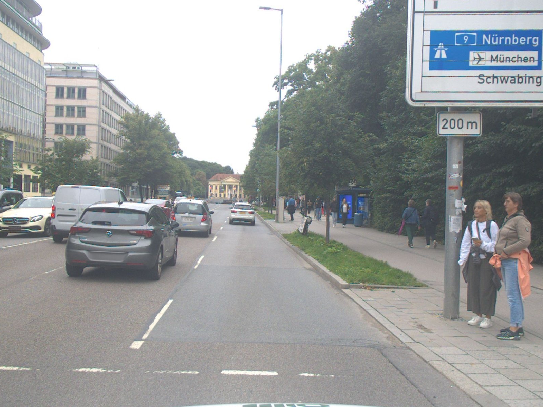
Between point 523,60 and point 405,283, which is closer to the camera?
point 523,60

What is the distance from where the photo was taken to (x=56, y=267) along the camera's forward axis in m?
11.5

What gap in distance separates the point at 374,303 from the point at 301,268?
484 cm

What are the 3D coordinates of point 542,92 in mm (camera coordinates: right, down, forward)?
(3662, -1436, 7511)

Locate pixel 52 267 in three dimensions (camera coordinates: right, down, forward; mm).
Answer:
(-4719, 1303, 11679)

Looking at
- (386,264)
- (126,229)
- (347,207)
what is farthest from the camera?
(347,207)

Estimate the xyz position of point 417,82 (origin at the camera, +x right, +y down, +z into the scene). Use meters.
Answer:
(2.03, -1.60, 7.65)

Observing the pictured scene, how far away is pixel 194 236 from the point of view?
2353 centimetres

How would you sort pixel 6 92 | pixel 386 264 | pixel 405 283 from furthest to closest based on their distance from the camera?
pixel 6 92 → pixel 386 264 → pixel 405 283

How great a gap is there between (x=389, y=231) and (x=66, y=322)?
909 inches

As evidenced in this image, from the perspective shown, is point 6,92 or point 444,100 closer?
point 444,100

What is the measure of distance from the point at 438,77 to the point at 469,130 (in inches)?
33.0

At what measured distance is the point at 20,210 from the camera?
20030 mm

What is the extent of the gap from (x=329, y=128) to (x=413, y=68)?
10.8m

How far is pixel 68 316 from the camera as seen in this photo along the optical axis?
707 cm

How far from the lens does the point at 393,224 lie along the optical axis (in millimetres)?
29124

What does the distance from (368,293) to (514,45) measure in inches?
177

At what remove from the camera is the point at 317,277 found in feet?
38.8

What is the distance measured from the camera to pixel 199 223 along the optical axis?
23106mm

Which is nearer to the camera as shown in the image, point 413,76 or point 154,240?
point 413,76

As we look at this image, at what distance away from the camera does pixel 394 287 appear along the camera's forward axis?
10.5 meters

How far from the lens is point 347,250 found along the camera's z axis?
17.5m

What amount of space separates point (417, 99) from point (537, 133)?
7.32m
